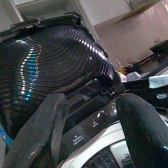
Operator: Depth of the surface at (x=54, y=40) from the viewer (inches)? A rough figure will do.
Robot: 20in
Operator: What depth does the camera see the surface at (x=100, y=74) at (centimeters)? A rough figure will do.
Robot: 55cm
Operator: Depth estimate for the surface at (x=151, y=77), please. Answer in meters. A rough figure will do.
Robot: 0.48m
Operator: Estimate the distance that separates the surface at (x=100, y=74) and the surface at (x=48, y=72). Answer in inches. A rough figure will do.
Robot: 7in
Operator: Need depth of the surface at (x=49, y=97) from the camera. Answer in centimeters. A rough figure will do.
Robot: 9cm
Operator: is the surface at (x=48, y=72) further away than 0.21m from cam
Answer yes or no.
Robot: yes
